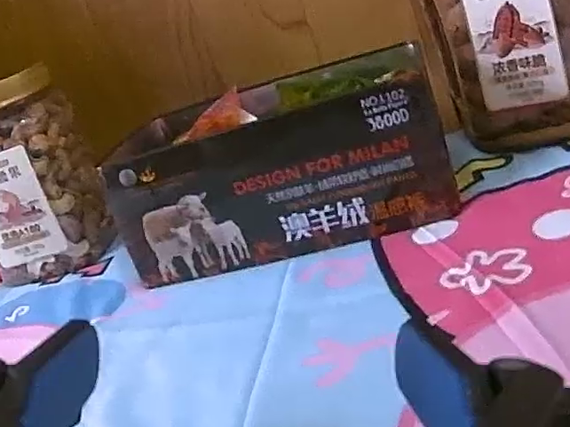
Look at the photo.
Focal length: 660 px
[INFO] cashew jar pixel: (31, 178)
